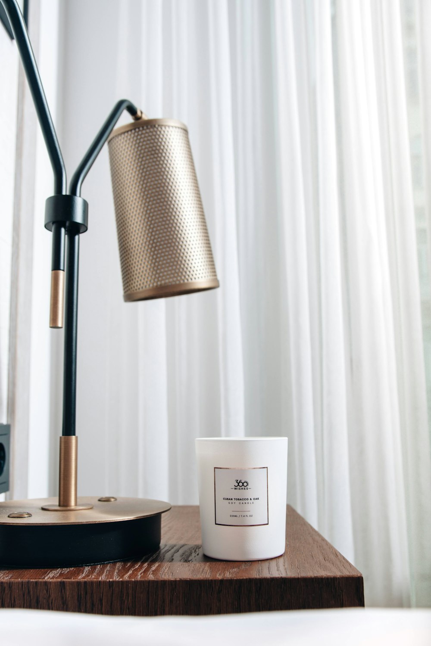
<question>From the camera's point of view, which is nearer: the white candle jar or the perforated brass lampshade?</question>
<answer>The white candle jar</answer>
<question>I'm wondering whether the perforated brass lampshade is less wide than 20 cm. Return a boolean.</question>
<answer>True</answer>
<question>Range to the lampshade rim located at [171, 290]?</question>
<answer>70.4 cm</answer>
